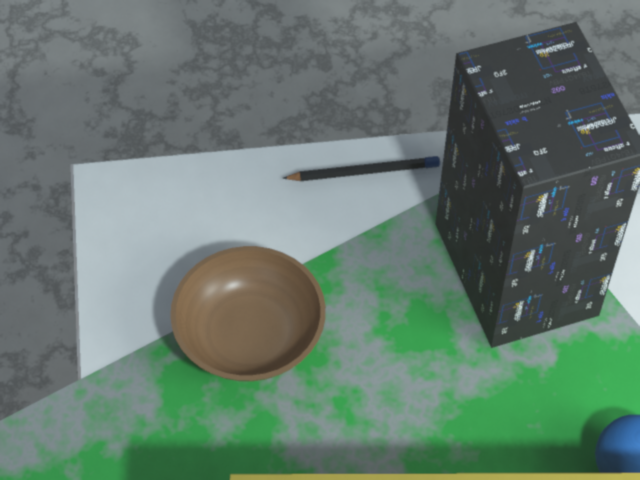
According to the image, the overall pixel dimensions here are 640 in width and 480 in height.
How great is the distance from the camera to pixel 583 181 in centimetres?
77.0

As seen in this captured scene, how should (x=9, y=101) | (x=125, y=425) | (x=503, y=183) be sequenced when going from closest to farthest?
1. (x=503, y=183)
2. (x=125, y=425)
3. (x=9, y=101)

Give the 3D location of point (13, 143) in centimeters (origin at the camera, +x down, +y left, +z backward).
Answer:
(-11.0, 34.8, -177.5)

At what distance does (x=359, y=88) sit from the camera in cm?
182.0

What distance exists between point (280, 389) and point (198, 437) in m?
0.054

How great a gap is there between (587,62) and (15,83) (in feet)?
3.737

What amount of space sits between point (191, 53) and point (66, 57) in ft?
0.484

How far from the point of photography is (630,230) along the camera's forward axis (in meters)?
0.937

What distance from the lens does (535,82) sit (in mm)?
791

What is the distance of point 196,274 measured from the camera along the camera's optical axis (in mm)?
891

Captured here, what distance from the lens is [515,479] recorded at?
71.7 centimetres

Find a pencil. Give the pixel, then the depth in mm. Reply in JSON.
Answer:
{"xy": [365, 169], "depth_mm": 952}

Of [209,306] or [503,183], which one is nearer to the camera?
[503,183]

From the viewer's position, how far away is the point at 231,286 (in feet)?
2.967

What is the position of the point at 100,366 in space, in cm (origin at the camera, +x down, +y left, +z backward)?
(7.2, 12.4, -88.5)

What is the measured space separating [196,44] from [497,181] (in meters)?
1.107

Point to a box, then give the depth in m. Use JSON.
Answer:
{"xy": [535, 182], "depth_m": 0.758}

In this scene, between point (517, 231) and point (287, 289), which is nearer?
point (517, 231)

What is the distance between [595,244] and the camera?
0.828 metres
